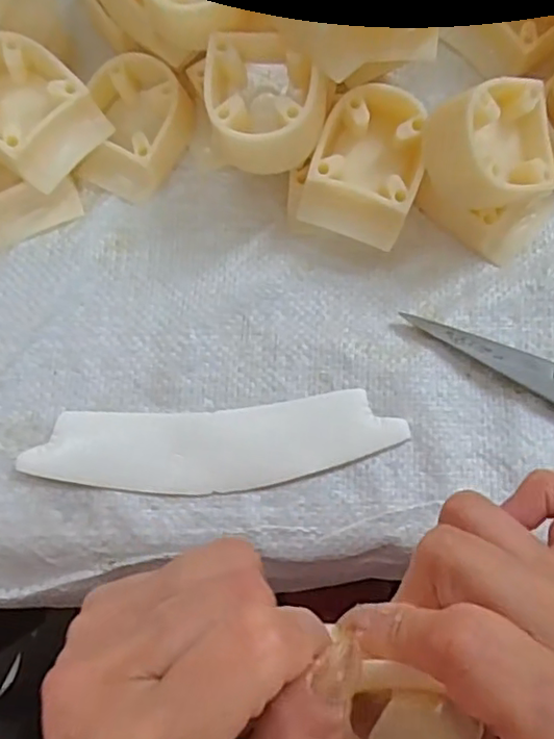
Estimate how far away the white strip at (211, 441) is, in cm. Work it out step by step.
Edges: (14, 463), (410, 431)
Real size ~ 16.7 cm
Apparent size = sqrt((410 - 14)**2 + (463 - 431)**2) = 397 px
Focal length ~ 630 px
Depth = focal length * real size / apparent size = 630 * 16.7 / 397 = 26.5 cm
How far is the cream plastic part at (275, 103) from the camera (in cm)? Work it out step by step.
Edges: (267, 32), (267, 174)
Real size ~ 5.7 cm
Apparent size = 174 - 32 = 142 px
Depth = focal length * real size / apparent size = 630 * 5.7 / 142 = 25.3 cm
